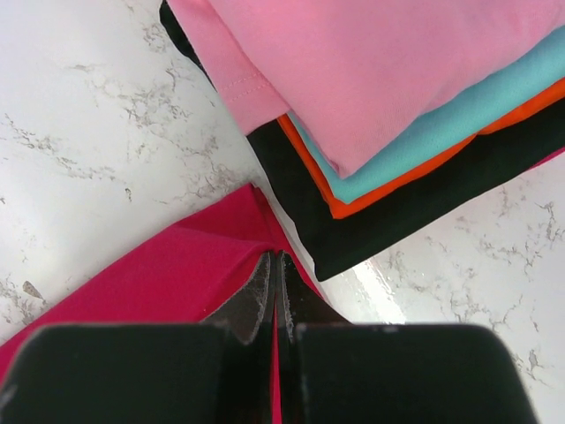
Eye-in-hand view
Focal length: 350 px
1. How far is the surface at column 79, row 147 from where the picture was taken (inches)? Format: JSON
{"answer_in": 8.8}
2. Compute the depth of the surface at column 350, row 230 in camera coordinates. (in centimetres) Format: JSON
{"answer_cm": 17.6}
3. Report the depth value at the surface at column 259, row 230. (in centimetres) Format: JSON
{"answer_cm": 20.4}
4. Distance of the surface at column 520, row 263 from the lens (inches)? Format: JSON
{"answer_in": 8.6}
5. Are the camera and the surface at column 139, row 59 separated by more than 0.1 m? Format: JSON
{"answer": true}
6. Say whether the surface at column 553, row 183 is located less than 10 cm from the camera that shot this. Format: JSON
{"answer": false}
